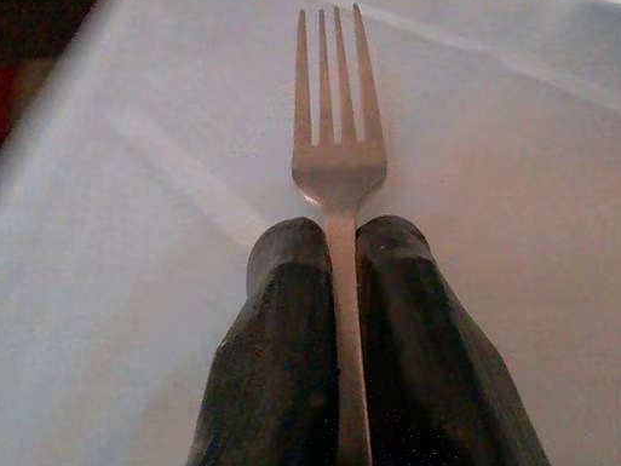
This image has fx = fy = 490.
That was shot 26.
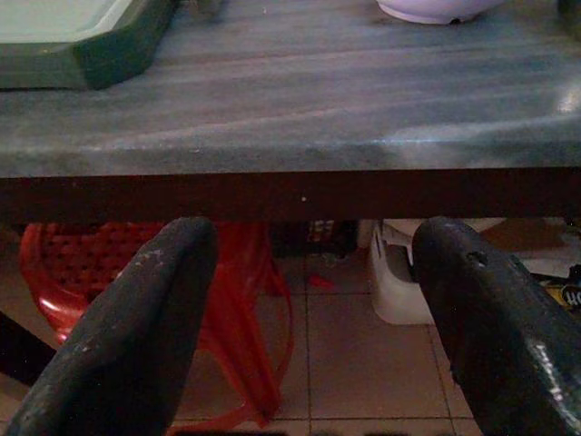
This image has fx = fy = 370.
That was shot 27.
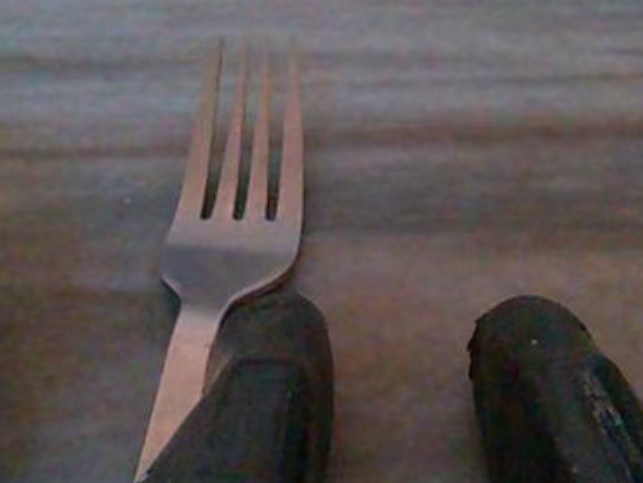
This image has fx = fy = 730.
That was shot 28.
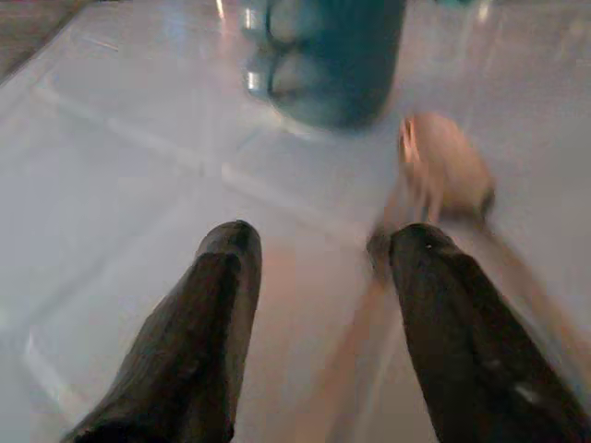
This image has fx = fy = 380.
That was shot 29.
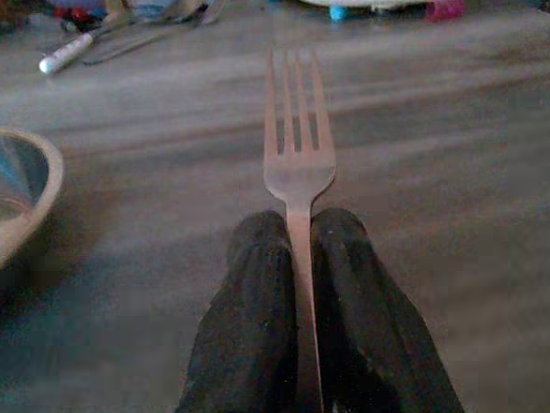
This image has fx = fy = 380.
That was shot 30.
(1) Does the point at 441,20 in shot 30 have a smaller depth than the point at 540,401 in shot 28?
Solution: no
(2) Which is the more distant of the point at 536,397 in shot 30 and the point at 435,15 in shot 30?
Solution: the point at 435,15 in shot 30
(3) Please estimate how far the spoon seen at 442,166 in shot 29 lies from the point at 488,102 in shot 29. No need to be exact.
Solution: 13 cm
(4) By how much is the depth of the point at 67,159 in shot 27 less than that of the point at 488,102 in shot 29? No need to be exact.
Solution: 8 cm
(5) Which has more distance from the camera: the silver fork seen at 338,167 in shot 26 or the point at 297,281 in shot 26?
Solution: the silver fork seen at 338,167 in shot 26
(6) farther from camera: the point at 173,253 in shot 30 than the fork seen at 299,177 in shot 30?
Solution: yes
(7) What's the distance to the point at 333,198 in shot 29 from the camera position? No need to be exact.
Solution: 18 cm
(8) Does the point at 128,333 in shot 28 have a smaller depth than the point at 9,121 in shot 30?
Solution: yes
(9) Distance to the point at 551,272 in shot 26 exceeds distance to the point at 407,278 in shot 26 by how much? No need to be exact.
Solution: 3 cm
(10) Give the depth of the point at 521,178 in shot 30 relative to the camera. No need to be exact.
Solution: 16 cm
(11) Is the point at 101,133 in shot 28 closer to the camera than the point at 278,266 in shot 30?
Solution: no
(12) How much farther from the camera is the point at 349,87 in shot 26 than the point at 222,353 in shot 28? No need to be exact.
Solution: 4 cm
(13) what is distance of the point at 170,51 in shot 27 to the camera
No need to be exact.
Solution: 22 cm
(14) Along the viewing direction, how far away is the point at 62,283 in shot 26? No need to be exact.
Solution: 12 cm
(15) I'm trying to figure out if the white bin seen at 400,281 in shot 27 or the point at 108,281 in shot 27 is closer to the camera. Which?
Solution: the point at 108,281 in shot 27
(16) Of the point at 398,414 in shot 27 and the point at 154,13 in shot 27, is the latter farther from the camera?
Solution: no
